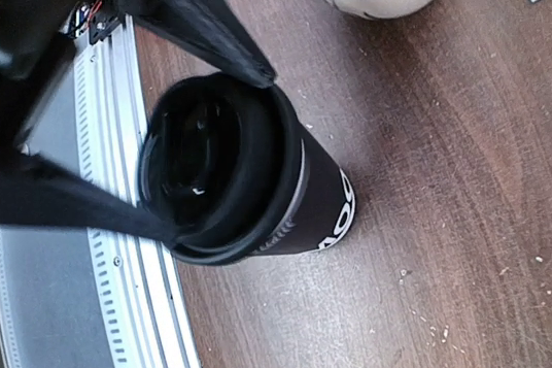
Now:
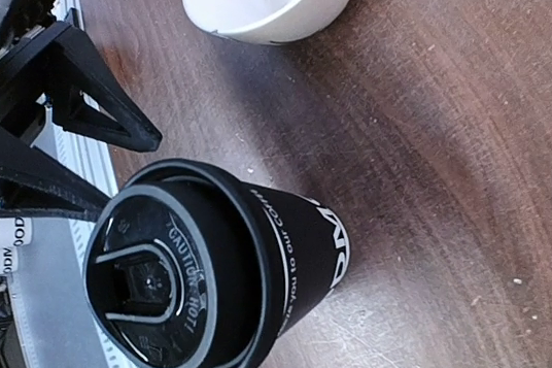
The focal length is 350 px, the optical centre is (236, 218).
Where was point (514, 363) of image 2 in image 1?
[529, 330]
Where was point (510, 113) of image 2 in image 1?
[549, 122]
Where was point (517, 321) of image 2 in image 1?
[535, 293]
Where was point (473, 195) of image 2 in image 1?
[512, 181]
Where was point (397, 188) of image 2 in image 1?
[449, 164]
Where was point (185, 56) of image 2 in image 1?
[250, 9]
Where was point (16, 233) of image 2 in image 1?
hidden
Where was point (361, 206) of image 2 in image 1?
[416, 175]
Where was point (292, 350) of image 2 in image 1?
[327, 303]
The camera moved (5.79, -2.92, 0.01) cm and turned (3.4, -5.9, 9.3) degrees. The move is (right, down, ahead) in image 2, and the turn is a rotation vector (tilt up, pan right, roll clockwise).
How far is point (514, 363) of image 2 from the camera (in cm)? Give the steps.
Match in image 1: (529, 330)
Lens distortion: too large to triangulate
Depth ≈ 13.0 cm
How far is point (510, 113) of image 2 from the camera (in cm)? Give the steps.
Match in image 1: (549, 122)
Lens distortion: too large to triangulate
Depth ≈ 13.4 cm
